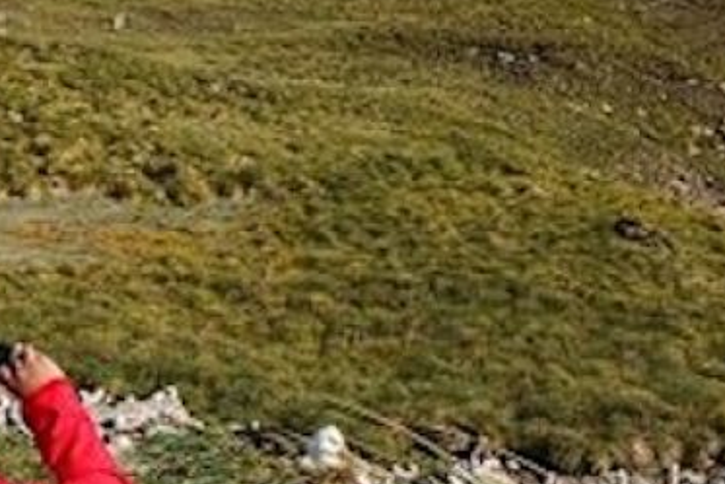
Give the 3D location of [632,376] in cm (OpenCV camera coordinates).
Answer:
(346, 172, 2335)

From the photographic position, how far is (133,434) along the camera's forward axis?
40.9ft

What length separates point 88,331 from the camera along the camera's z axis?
23095 mm

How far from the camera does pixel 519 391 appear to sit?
22242mm

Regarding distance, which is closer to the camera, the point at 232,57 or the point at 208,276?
the point at 208,276

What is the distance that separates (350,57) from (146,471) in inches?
1930

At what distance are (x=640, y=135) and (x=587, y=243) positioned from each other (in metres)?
18.7

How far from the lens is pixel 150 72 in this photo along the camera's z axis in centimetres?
4413

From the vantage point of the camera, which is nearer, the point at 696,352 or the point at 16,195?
the point at 696,352

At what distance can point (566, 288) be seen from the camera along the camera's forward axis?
91.9 ft

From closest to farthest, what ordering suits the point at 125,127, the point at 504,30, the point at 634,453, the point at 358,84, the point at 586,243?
the point at 634,453 → the point at 586,243 → the point at 125,127 → the point at 358,84 → the point at 504,30

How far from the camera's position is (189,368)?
71.8 feet

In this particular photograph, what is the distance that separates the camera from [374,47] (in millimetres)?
57265

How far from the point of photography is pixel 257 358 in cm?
2288

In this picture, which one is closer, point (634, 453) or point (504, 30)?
point (634, 453)

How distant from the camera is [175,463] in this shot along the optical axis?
643 centimetres

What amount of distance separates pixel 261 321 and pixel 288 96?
2022cm

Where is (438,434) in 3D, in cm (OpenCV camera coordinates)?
(82, 207, 1983)

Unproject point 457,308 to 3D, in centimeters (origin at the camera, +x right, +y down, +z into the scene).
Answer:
(137, 95, 2632)

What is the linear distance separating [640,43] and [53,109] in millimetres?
29883

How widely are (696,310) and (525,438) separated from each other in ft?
25.1

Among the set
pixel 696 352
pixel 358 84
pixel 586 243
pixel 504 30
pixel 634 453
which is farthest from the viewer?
pixel 504 30

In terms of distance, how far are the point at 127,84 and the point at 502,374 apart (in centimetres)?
2099
